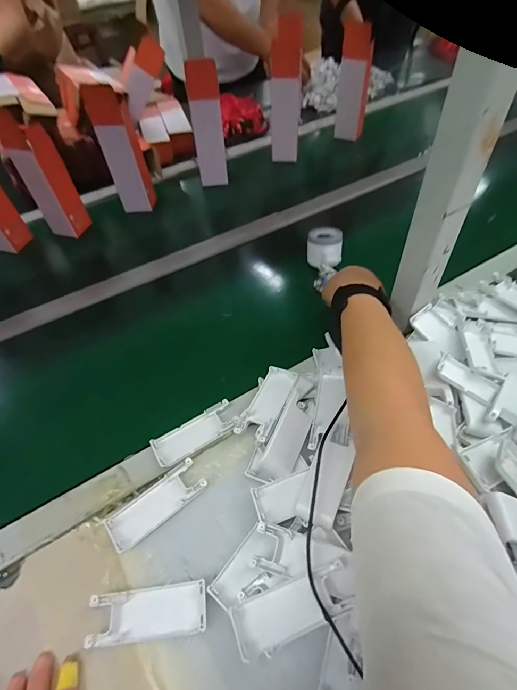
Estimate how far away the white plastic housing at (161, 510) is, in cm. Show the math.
Endpoints: (114, 546), (203, 478)
Physical size ≈ 12.3 cm
Size in pixels = √((203 − 114)² + (546 − 478)²) = 112 px
Focal length ≈ 360 px
Distance from the camera = focal length × physical size / size in pixels = 360 × 12.3 / 112 = 39.5 cm
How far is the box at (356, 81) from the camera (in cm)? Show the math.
Endpoints: (360, 22), (348, 141)
Physical size ≈ 28.4 cm
Size in pixels = √((360 − 348)² + (141 − 22)²) = 120 px
Distance from the camera = focal length × physical size / size in pixels = 360 × 28.4 / 120 = 85.2 cm
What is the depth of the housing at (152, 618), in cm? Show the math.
Endpoints: (85, 637), (206, 620)
Physical size ≈ 11.3 cm
Size in pixels = √((206 − 85)² + (637 − 620)²) = 122 px
Distance from the camera = focal length × physical size / size in pixels = 360 × 11.3 / 122 = 33.3 cm
